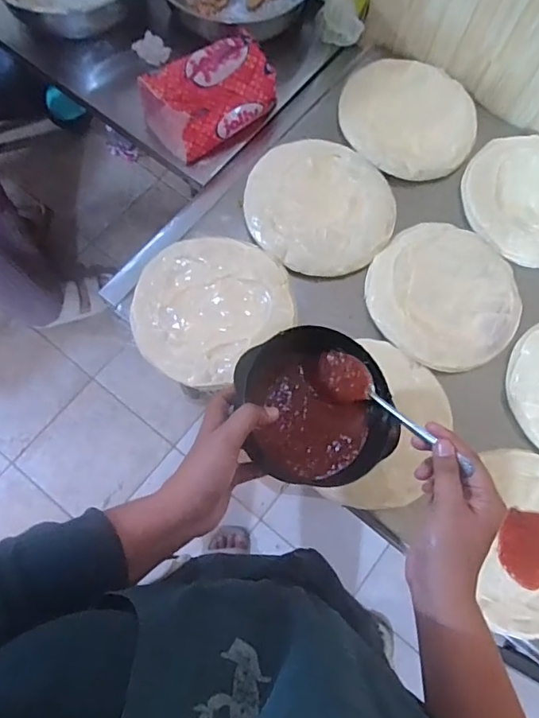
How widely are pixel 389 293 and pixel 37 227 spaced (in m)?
1.354

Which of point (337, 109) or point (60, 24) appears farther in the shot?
point (60, 24)

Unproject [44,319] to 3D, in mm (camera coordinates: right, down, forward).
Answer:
(-646, -114, 1452)

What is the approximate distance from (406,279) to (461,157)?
0.227 metres

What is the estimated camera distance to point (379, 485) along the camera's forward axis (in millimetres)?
594

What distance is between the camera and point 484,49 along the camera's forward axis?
727mm

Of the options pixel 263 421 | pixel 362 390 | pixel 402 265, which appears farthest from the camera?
pixel 402 265

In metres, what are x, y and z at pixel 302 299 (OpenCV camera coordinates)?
(0.043, -0.079, 0.667)

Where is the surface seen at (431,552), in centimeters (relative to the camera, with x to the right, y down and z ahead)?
(12.6, 15.1, 39.6)

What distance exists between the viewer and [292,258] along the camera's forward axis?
672mm

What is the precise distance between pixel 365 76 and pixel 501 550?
67.3 centimetres

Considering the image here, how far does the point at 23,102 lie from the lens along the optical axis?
1779 mm

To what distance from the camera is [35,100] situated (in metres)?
1.798

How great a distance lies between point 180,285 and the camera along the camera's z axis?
0.644 metres

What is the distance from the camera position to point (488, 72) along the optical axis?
0.750 m

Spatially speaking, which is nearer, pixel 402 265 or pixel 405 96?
pixel 402 265

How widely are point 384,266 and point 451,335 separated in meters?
0.126

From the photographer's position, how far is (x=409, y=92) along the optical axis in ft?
2.474

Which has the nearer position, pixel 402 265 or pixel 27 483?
pixel 402 265

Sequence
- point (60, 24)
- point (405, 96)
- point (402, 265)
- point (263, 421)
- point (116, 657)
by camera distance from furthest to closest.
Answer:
point (60, 24) > point (405, 96) > point (402, 265) > point (263, 421) > point (116, 657)

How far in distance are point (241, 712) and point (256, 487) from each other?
1.133 meters

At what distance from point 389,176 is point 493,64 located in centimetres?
22.0

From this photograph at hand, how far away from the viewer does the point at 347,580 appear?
4.184ft
